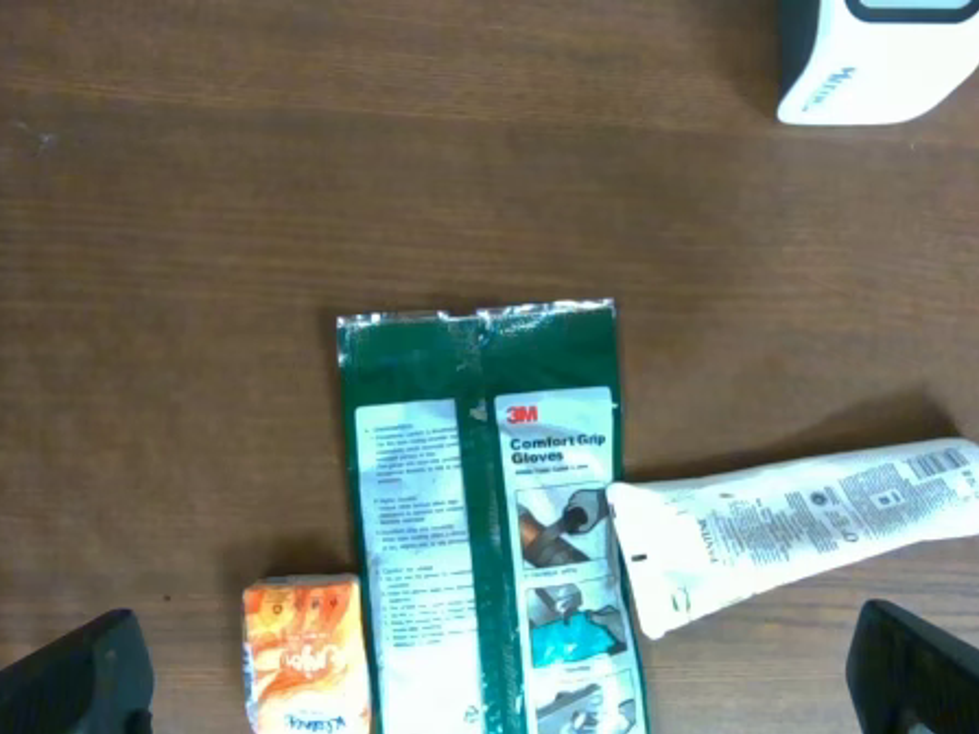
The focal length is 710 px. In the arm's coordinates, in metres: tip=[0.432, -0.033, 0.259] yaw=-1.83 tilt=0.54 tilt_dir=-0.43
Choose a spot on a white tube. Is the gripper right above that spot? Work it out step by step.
White tube: pixel (733, 534)
Going straight down, the gripper lands at: (449, 503)
Gap right in the picture: about 0.139 m
Gap up in the picture: about -0.014 m
Picture right, in the arm's axes = (cos(yaw), sin(yaw)) = (cos(-1.83), sin(-1.83)) = (-0.256, -0.967)
Picture up, in the arm's axes = (-sin(yaw), cos(yaw)) = (0.967, -0.256)
Move = gap right * picture right + gap up * picture up = 0.139 * (-0.256, -0.967) + (-0.014) * (0.967, -0.256) = (-0.049, -0.131) m
Target = tip + move = (0.432, -0.033) + (-0.049, -0.131) = (0.383, -0.164) m
Length of the move = sqrt((-0.049)^2 + (-0.131)^2) = 0.140 m
Lined up (within 0.02 m)? 0.140 >= 0.02, so no
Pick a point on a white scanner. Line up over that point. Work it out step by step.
White scanner: pixel (879, 55)
Going straight down, the gripper lands at: (449, 503)
Gap right in the picture: about 0.201 m
Gap up in the picture: about 0.217 m
Picture right, in the arm's axes = (cos(yaw), sin(yaw)) = (cos(-1.83), sin(-1.83)) = (-0.256, -0.967)
Picture up, in the arm's axes = (-sin(yaw), cos(yaw)) = (0.967, -0.256)
Move = gap right * picture right + gap up * picture up = 0.201 * (-0.256, -0.967) + 0.217 * (0.967, -0.256) = (0.158, -0.250) m
Target = tip + move = (0.432, -0.033) + (0.158, -0.250) = (0.590, -0.283) m
Length of the move = sqrt(0.158^2 + (-0.250)^2) = 0.296 m
Lined up already (within 0.02 m)? 0.296 >= 0.02, so no
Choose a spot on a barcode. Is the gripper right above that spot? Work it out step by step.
Barcode: pixel (936, 462)
Going straight down, the gripper lands at: (449, 503)
Gap right in the picture: about 0.242 m
Gap up in the picture: about 0.022 m
Picture right, in the arm's axes = (cos(yaw), sin(yaw)) = (cos(-1.83), sin(-1.83)) = (-0.256, -0.967)
Picture up, in the arm's axes = (-sin(yaw), cos(yaw)) = (0.967, -0.256)
Move = gap right * picture right + gap up * picture up = 0.242 * (-0.256, -0.967) + 0.022 * (0.967, -0.256) = (-0.041, -0.240) m
Target = tip + move = (0.432, -0.033) + (-0.041, -0.240) = (0.391, -0.273) m
Length of the move = sqrt((-0.041)^2 + (-0.240)^2) = 0.243 m
Lined up (within 0.02 m)? 0.243 >= 0.02, so no
